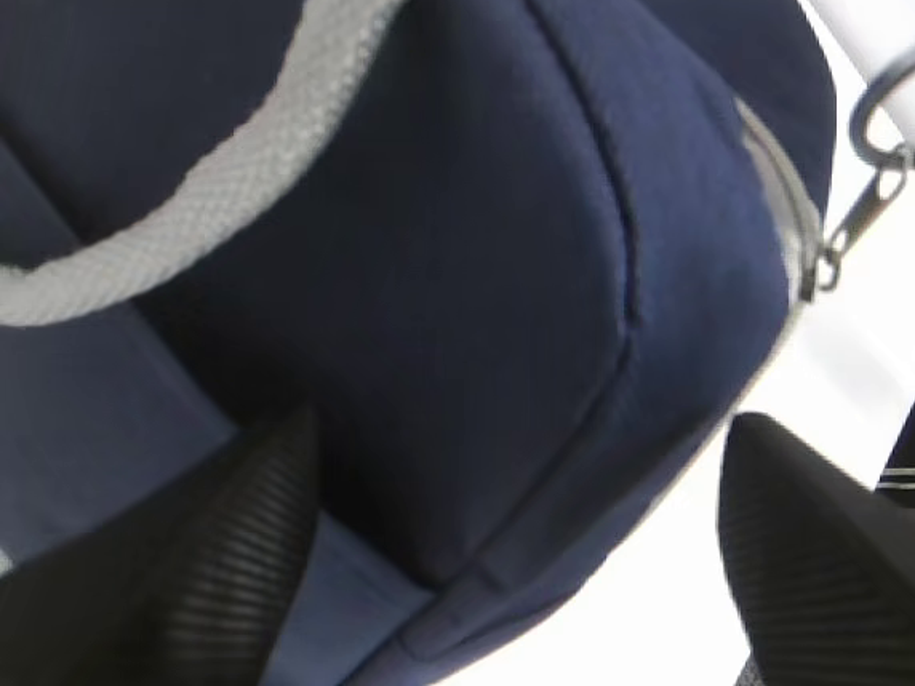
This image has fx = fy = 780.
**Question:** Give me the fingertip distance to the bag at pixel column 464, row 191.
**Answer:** about 1.9 inches

